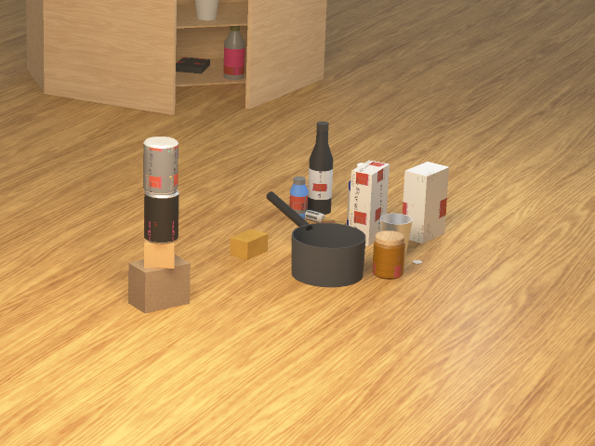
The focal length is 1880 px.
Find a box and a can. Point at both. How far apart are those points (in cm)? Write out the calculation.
Box: pixel (159, 255), depth ≈ 402.7 cm
Can: pixel (160, 165), depth ≈ 395.5 cm
Gap in the image plane ≈ 19.2 cm
Depth gap = 402.7 - 395.5 = 7.2 cm
Straight-line distance = √(gap in the image plane² + depth gap²) = √(19.2² + 7.2²) = 20.5 cm
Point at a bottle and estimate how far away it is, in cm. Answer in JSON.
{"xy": [298, 196], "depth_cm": 463.3}
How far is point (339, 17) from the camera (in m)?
6.71
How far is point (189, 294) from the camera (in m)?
4.10
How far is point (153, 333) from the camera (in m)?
3.95
